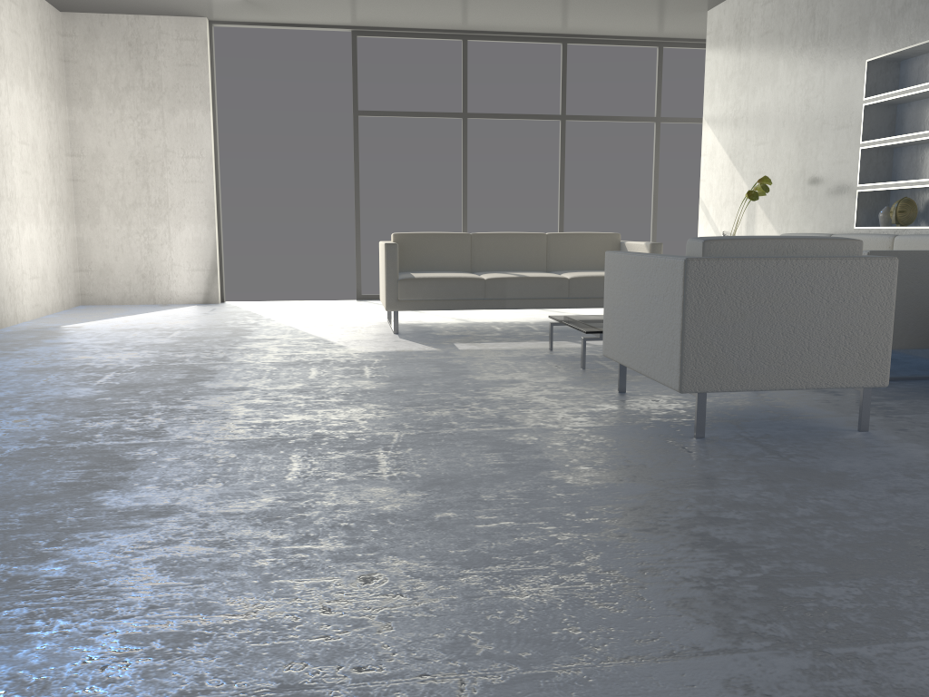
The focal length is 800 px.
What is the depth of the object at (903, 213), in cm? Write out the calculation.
Endpoints: (903, 197), (903, 226)
Actual size: about 16.8 cm
Apparent size = 226 - 197 = 29 px
Depth = focal length * actual size / apparent size = 800 * 16.8 / 29 = 463.4 cm
